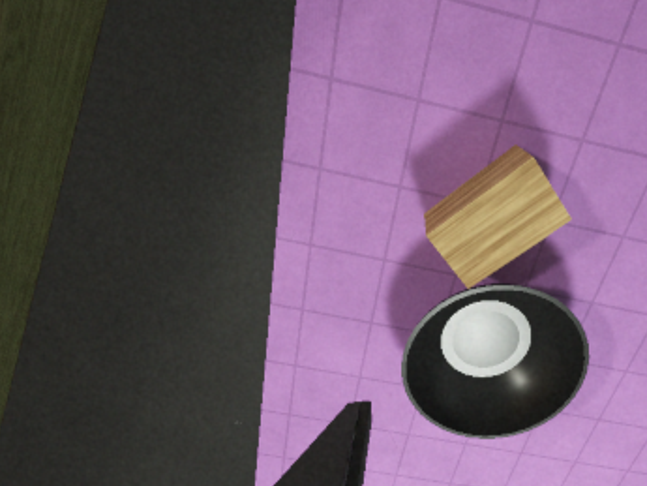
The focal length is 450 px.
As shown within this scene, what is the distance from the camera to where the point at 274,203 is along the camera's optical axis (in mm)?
301

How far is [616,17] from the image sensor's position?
9.12 inches

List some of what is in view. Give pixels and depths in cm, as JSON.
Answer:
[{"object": "block", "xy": [494, 216], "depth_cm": 23.5}, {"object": "bowl", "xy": [494, 361], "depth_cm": 30.7}]

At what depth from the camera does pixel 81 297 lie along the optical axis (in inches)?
13.82

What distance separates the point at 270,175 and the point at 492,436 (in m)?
0.231

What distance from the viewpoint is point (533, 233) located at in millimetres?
233

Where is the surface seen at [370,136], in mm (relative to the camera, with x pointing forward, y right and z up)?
(276, 31, 61)

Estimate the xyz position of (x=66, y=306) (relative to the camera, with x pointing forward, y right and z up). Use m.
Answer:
(0.356, -0.177, -0.049)

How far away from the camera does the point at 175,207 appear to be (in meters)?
0.314

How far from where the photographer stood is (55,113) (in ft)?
2.332

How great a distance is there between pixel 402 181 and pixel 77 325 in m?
0.258

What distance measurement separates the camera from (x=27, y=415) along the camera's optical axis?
402 mm

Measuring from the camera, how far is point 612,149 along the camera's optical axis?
0.251 m
